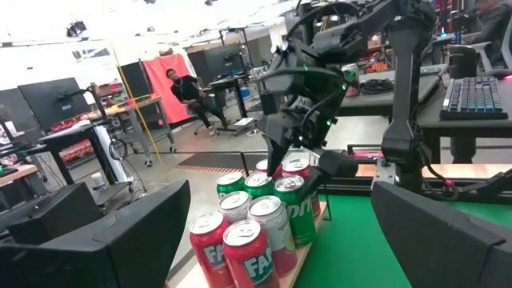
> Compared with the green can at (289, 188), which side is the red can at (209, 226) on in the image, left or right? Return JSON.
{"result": "left"}
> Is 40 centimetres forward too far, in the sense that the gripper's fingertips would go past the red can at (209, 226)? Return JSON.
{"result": true}
